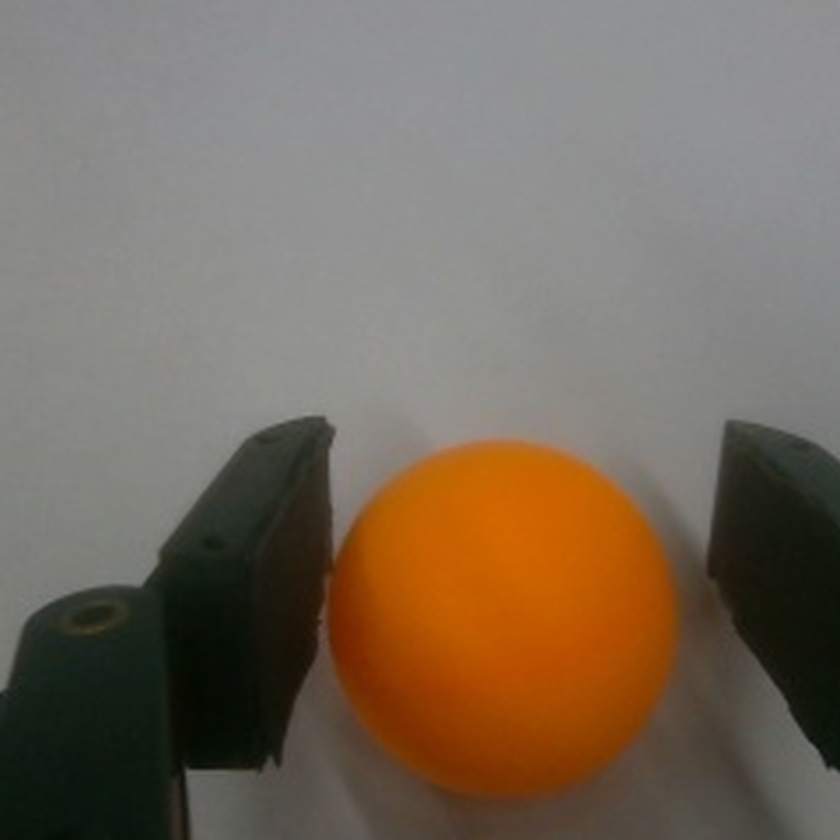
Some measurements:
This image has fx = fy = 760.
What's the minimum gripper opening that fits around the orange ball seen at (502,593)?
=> ~3.6 centimetres
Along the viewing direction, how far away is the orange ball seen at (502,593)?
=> ~7.7 centimetres
